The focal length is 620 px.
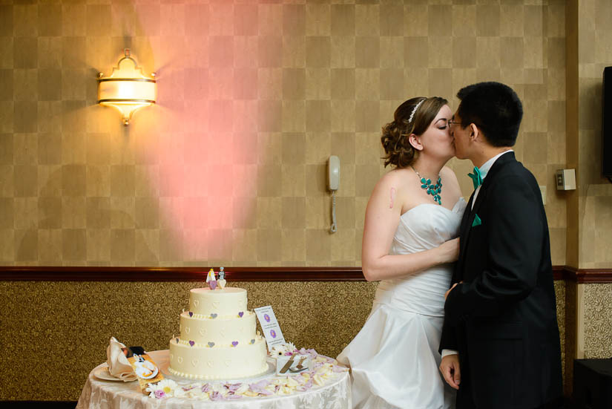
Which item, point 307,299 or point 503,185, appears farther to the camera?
point 307,299

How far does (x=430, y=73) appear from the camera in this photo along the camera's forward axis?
443cm

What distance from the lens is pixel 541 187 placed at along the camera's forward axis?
4.41m

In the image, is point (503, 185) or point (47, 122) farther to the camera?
point (47, 122)

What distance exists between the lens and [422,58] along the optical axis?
14.5 feet

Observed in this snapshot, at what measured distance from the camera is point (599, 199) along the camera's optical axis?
4262mm

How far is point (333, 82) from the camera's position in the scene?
4426 millimetres

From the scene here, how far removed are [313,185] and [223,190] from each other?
649 mm

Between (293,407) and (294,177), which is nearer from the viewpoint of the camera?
(293,407)

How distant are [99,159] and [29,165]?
1.70 ft

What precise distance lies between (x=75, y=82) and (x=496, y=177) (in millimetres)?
3359

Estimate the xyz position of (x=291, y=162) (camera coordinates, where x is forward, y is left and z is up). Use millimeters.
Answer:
(4426, 101, 299)

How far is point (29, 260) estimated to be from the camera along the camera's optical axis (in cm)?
449

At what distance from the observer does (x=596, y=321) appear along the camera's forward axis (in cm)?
425

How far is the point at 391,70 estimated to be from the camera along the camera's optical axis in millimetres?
4426

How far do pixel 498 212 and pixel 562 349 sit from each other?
2.74 metres

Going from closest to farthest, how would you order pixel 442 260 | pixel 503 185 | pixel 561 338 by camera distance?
1. pixel 503 185
2. pixel 442 260
3. pixel 561 338

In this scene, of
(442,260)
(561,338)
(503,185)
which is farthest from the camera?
(561,338)

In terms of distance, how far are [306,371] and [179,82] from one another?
2.61 meters

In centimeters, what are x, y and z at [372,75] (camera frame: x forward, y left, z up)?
(443, -47, 93)

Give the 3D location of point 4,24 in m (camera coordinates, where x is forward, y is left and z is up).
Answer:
(4.48, 2.19, 1.31)

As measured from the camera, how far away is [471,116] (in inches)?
93.7

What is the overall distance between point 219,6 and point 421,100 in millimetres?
2208
